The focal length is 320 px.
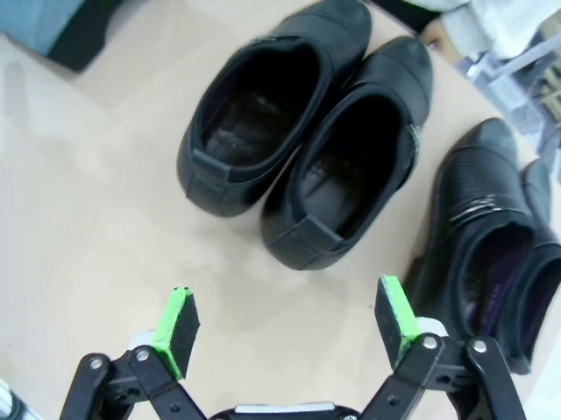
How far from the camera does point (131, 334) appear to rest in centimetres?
24.2

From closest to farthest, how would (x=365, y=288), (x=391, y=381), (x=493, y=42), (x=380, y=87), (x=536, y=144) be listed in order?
(x=391, y=381), (x=380, y=87), (x=365, y=288), (x=493, y=42), (x=536, y=144)

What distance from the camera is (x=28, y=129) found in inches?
9.57

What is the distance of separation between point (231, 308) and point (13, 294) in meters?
0.223

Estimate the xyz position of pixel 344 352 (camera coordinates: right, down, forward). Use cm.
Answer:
(5.7, 12.3, 26.9)

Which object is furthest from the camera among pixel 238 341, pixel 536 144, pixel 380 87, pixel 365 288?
pixel 536 144

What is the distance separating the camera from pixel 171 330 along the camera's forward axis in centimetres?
10.3

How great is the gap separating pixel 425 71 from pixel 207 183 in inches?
9.83

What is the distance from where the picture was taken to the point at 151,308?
0.248 m

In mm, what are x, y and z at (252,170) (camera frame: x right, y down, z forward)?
(-16, -27, 177)

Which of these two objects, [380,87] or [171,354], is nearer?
[171,354]

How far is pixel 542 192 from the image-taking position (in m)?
0.289

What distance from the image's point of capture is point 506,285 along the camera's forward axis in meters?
0.225

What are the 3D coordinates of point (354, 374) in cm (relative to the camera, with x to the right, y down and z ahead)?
(6.9, 14.8, 26.8)

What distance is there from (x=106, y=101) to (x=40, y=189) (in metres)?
0.106

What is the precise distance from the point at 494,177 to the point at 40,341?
46.2cm

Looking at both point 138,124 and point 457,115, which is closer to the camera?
point 138,124

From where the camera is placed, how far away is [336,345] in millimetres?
269

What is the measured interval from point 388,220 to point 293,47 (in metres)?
0.179

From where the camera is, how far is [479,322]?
234 mm

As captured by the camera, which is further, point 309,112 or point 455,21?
point 455,21

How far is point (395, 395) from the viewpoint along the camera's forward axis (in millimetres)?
68

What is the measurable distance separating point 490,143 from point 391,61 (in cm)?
14.2
